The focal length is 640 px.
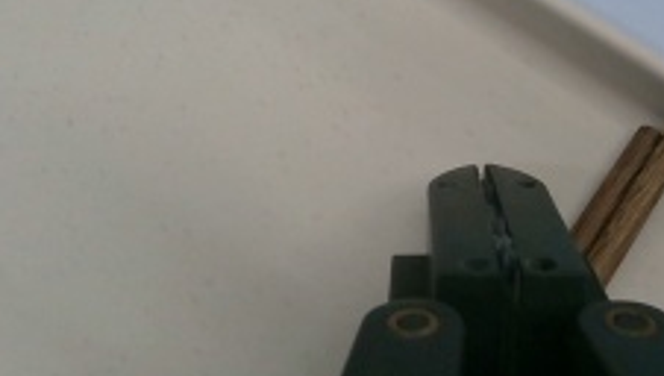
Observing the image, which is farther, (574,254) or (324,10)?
(324,10)

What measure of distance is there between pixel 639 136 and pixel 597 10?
2.7 centimetres

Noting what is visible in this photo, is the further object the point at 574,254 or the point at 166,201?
the point at 166,201

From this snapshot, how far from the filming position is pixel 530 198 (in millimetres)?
91

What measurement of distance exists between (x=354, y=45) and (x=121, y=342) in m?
0.071

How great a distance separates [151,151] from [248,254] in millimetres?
29

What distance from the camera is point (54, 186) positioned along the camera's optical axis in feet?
0.446

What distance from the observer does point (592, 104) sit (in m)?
0.111

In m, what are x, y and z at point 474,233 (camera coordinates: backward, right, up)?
(-0.083, 0.019, -0.006)

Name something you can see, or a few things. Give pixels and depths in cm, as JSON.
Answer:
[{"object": "chopsticks", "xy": [630, 192], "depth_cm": 10.5}]

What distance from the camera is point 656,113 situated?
10.6 cm

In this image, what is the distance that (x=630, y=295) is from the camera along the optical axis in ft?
0.341

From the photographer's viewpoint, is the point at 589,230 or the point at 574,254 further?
the point at 589,230

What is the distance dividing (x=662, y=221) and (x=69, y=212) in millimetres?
112

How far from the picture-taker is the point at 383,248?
117mm

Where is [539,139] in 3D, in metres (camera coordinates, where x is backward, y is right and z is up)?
(-0.113, 0.038, 0.009)

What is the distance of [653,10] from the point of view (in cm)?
11.4

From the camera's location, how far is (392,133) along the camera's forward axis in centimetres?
12.0
